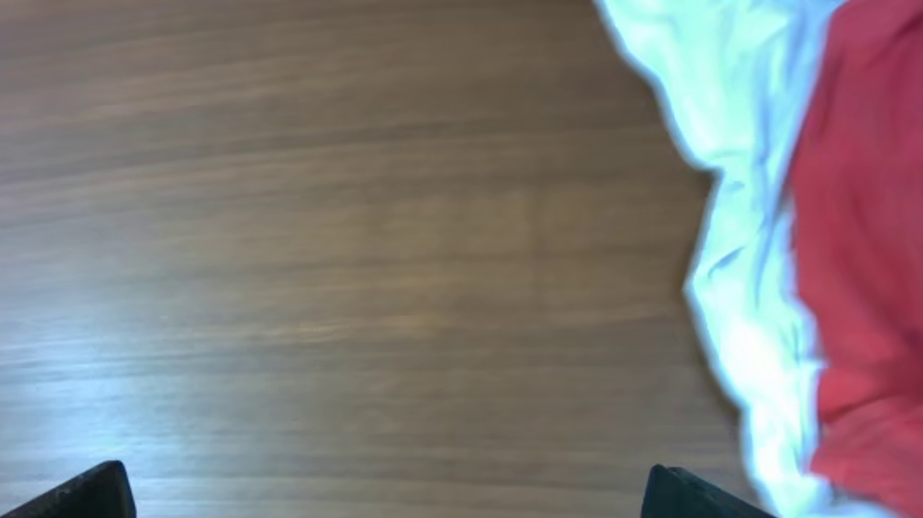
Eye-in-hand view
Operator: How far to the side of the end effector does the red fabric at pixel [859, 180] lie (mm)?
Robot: 281 millimetres to the right, roughly.
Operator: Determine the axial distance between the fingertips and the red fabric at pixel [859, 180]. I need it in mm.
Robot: 255 millimetres more.
